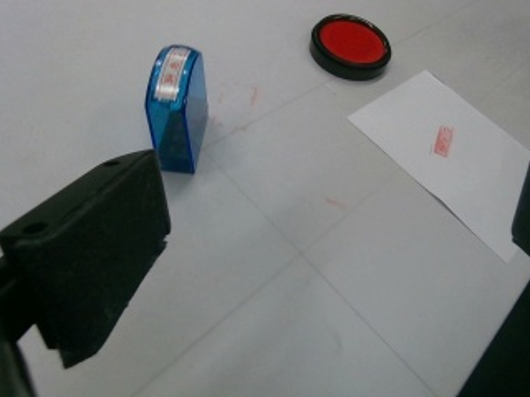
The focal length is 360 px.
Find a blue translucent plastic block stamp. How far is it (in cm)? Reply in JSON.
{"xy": [176, 95], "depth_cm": 17.5}
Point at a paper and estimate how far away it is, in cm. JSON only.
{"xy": [449, 146], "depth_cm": 27.3}
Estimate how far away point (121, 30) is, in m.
0.27
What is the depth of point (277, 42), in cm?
29.6
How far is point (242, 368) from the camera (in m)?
0.17
